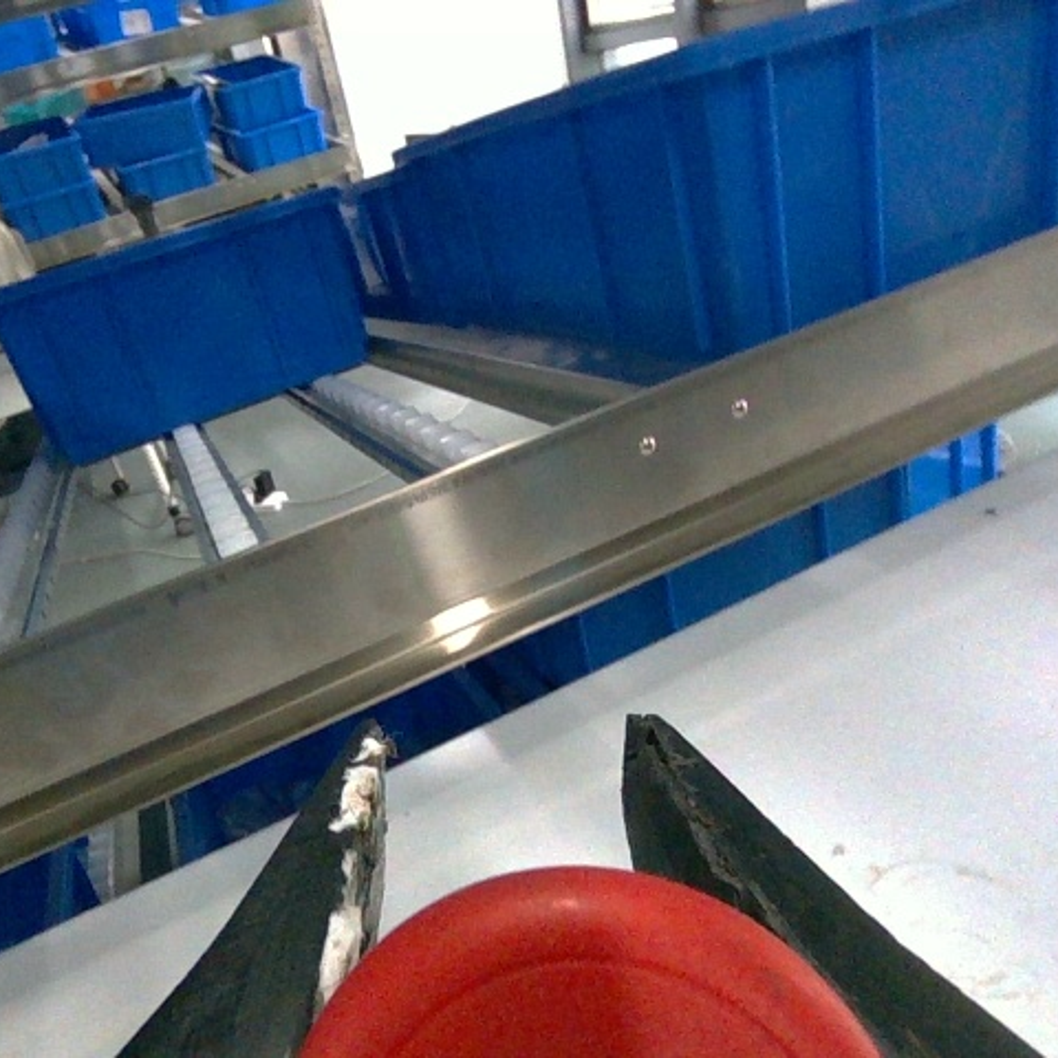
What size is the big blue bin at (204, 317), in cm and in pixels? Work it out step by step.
Real size ~ 32.1 cm
Endpoints: (23, 383), (353, 264)
Size in the image = sqrt((353 - 23)**2 + (383 - 264)**2) = 351 px
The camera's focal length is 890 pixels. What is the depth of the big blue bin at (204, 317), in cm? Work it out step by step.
Depth = focal length * real size / size in the image = 890 * 32.1 / 351 = 81.4 cm
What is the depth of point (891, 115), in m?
0.454
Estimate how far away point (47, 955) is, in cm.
45.1
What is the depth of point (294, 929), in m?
0.066
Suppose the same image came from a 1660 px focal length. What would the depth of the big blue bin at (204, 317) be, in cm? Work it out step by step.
Depth = focal length * real size / size in the image = 1660 * 32.1 / 351 = 151.8 cm
